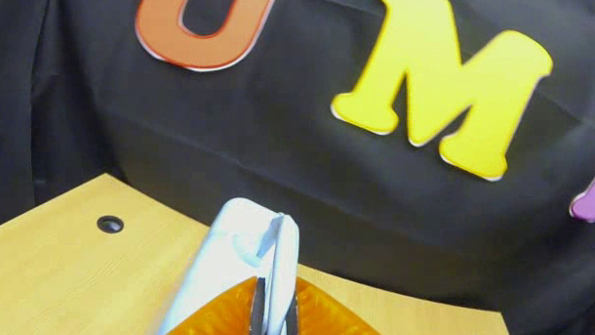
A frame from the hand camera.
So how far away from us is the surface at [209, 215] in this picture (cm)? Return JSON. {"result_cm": 58.7}
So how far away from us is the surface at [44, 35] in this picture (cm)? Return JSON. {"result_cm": 44.0}
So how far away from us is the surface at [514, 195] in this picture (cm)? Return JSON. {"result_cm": 47.4}
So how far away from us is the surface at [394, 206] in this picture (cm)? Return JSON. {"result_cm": 52.0}
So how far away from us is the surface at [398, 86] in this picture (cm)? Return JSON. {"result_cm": 44.3}
